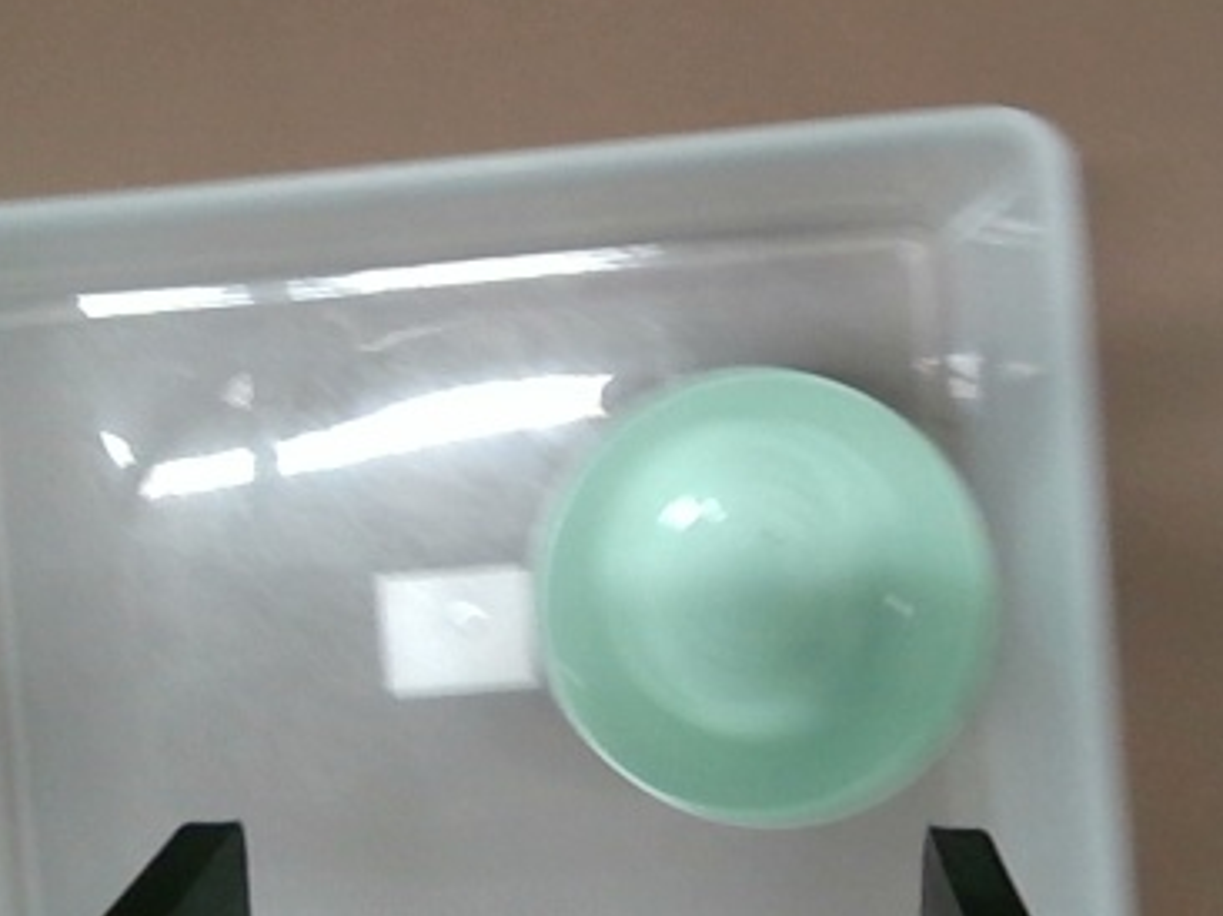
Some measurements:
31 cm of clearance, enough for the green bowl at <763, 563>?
Yes

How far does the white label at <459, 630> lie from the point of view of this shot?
Approximately 39.3 cm.

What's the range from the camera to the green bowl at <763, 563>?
It's about 38.8 cm away.

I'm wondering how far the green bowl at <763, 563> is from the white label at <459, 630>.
Estimated: 9.4 cm.

